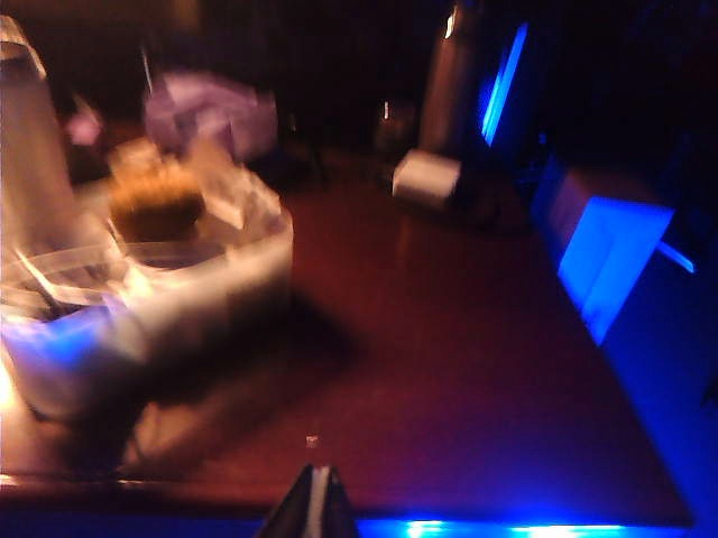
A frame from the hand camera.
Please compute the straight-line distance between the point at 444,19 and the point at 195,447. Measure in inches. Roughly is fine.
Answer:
About 23 in.
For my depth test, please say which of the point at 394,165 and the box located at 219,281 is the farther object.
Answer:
The point at 394,165.
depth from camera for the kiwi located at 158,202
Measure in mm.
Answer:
About 388 mm.
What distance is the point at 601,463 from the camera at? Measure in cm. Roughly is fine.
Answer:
About 38 cm.
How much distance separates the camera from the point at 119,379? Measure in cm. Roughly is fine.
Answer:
About 36 cm.
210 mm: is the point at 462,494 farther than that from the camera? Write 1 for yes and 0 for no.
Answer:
1
